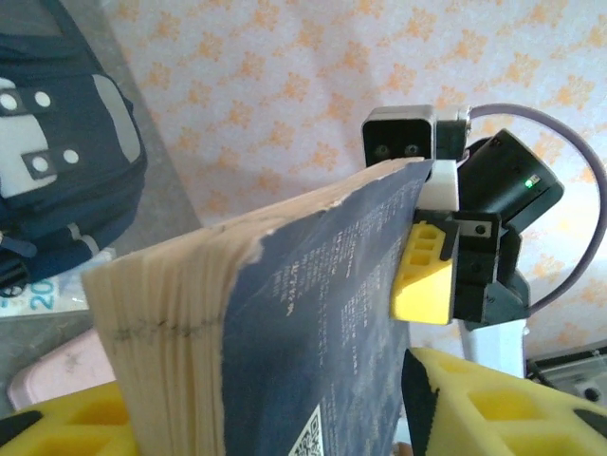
Roughly how far is the surface at (597,349) from the surface at (542,31) in the actual scene?
(A) 58.4 centimetres
(B) 39.9 centimetres
A
So which is further, the surface at (542,31) or the surface at (17,351)?
(A) the surface at (17,351)
(B) the surface at (542,31)
B
How far is the surface at (396,316) from where the picture was taken?
(A) 84.7 centimetres
(B) 17.8 centimetres
(C) 38.8 centimetres
B
From the camera, how far is the surface at (597,349)?
(A) 46.2 centimetres
(B) 70.4 centimetres
B
How much more depth does the surface at (193,167) have than the surface at (476,298)?
(A) 563.9 centimetres
(B) 260.2 centimetres
(C) 120.1 centimetres
(D) 55.4 centimetres
D
